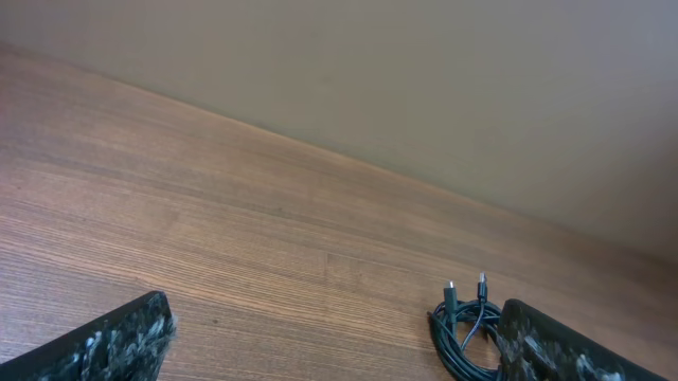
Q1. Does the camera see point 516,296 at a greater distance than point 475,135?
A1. No

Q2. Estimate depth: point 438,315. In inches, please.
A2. 13.9 in

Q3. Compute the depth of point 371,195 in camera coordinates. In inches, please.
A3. 21.3 in

